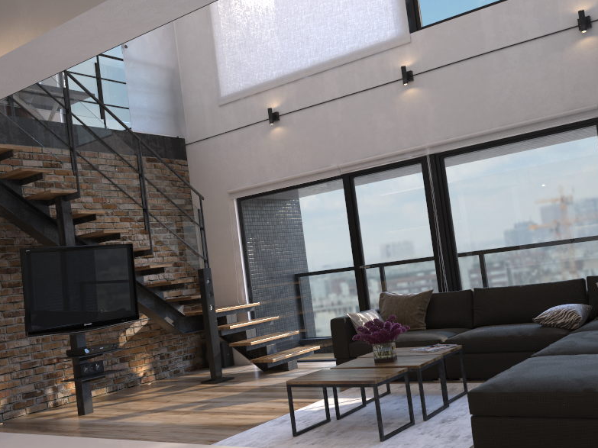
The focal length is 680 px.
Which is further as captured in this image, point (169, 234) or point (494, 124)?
point (169, 234)

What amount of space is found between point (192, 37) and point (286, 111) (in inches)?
71.7

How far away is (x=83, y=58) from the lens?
3405mm

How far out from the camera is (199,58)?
28.3ft

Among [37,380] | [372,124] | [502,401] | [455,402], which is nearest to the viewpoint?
[502,401]

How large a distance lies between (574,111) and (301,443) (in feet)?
12.7

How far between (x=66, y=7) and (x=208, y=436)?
2.90 meters

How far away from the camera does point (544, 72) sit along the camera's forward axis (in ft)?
20.4

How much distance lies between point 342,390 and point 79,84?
144 inches

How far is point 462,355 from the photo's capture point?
491 cm

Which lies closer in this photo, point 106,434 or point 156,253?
point 106,434

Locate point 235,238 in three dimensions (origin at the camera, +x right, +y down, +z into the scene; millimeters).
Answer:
(-780, 179, 8314)

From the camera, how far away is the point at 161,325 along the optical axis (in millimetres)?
7469

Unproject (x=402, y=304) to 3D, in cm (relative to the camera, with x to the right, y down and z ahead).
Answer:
(96, 75, 628)

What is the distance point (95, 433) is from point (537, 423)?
338cm

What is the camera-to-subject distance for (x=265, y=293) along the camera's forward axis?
8.14 metres

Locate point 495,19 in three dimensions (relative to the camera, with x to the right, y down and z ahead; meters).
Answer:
(1.85, -1.92, 6.46)

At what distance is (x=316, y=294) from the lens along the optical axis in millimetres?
7725

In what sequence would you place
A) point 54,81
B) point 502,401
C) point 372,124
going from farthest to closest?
point 372,124 > point 54,81 > point 502,401

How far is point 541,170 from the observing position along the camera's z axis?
6.30 meters

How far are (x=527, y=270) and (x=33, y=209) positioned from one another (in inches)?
183

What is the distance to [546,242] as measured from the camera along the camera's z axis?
247 inches
